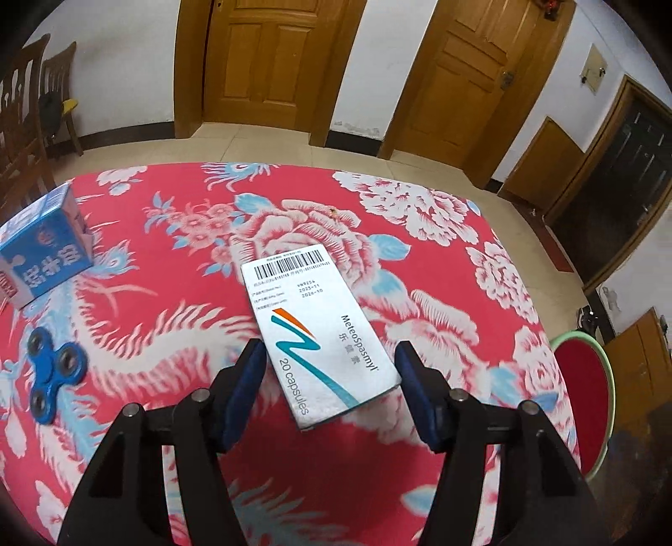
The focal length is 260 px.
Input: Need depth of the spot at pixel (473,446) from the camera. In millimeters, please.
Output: Looks like 51 millimeters.
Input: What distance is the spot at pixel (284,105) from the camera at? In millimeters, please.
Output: 1403 millimeters.
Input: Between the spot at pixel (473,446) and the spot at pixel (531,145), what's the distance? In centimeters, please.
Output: ~231.1 centimeters
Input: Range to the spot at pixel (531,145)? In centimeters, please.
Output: Roughly 138.9 centimeters.
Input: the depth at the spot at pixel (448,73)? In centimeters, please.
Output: 120.6 centimeters.
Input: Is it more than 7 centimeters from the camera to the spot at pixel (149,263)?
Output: yes
